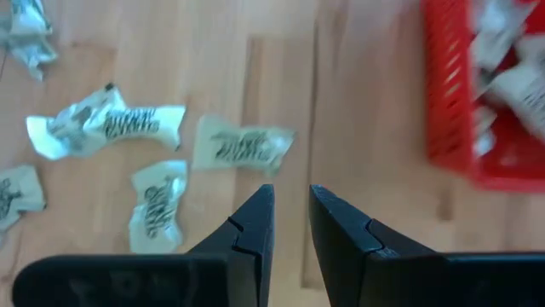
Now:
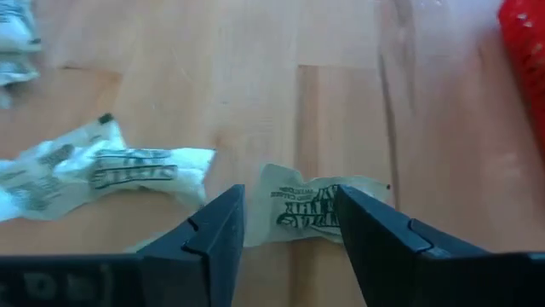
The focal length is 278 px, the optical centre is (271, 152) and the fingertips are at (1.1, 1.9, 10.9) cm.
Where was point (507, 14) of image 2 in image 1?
out of view
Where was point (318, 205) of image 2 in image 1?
[244, 145]
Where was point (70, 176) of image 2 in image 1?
[92, 129]
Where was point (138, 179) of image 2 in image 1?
[135, 131]
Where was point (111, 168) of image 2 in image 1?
[117, 125]
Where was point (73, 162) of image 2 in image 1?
[93, 120]
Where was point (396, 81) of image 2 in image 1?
[325, 47]
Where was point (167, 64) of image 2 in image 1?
[148, 38]
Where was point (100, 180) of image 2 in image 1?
[111, 132]
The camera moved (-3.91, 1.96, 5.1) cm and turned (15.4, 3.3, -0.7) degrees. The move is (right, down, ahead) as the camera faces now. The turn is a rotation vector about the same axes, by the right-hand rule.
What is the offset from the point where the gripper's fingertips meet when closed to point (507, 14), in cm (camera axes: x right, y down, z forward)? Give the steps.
Match in image 1: out of view, so can't triangulate
Depth by eye: about 14.7 cm
Right of the camera: about 12.7 cm
Down from the camera: about -7.3 cm
Offset = (right, down, depth) - fingertips = (12.7, -7.3, 14.7) - (1.1, 1.9, 10.9) = (11.6, -9.2, 3.8) cm
Would the fingertips close on that exact spot? no
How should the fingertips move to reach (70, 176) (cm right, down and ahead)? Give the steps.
Match in image 1: (92, 129)
Lens distortion: small
Without the rotation = (92, 129) rotated by (-15.4, -3.3, 0.7) degrees = (66, 203)
Disparity in y = 203 - 176 = 27 px
Pixels from centre = 203 - 152 = 51 px
Depth = (focal length * move down - pixels from centre * move ahead) / disparity = (278 * 1.96 - 51 * 5.1) / 27 = (544.88 - 260.1) / 27 = 284.78 / 27 = 10.5 cm
Right of the camera = (x - centre x) * depth / focal length = (70 - 271) * 10.5 / 278 = -7.6 cm
Down from the camera = (y - centre y) * depth / focal length = (176 - 152) * 10.5 / 278 = 0.9 cm
Offset = (right, down, depth) - fingertips = (-7.6, 0.9, 10.5) - (1.1, 1.9, 10.9) = (-8.7, -1.0, -0.4) cm
Would the fingertips close on that exact spot? no
